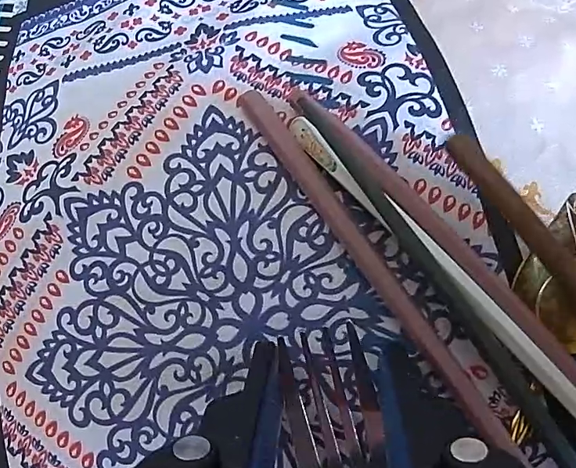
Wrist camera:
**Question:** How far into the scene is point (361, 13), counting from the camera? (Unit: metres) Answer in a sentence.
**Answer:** The z-distance from the camera to point (361, 13) is 0.171 metres.

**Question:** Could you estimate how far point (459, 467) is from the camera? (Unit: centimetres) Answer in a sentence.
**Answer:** Relative to the camera, point (459, 467) sits at a depth of 7.1 centimetres.

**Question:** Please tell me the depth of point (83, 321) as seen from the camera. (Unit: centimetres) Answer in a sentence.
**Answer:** From where the picture was taken, point (83, 321) is about 13.8 centimetres away.

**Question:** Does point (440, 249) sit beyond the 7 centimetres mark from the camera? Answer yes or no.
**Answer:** yes

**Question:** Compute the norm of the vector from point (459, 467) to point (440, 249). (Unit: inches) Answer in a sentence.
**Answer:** distance from point (459, 467) to point (440, 249) is roughly 2.7 inches

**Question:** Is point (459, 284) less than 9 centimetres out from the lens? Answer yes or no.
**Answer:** no

